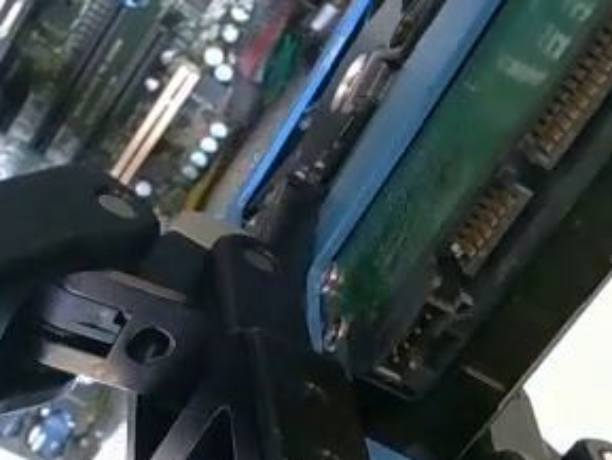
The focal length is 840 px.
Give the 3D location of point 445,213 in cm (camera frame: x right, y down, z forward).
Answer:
(1.8, -0.2, 10.8)

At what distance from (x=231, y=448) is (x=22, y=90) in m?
0.360

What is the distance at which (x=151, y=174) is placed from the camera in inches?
16.95

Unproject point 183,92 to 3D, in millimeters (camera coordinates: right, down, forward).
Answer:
(-58, -64, 402)

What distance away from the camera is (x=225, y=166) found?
0.413 meters

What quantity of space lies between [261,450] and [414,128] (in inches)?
2.31

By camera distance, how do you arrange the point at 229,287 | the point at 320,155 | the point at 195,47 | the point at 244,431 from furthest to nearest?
1. the point at 195,47
2. the point at 320,155
3. the point at 229,287
4. the point at 244,431

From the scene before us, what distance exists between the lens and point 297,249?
0.131 metres

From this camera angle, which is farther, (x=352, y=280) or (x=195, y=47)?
(x=195, y=47)

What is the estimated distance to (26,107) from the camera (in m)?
0.417

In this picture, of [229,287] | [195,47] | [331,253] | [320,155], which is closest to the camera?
[229,287]

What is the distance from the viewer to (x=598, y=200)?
0.100 m

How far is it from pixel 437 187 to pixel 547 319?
2.3 cm

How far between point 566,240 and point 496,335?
15 mm

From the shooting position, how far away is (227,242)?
0.388 ft

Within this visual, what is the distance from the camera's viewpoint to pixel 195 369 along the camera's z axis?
10.9cm

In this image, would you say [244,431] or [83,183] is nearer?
[244,431]

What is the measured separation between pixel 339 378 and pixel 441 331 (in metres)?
0.017

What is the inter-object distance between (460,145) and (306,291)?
31 mm

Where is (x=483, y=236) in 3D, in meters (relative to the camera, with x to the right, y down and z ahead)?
(0.022, 0.001, 0.104)

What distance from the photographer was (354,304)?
0.393ft

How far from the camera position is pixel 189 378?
0.109 meters

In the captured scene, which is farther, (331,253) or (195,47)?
(195,47)
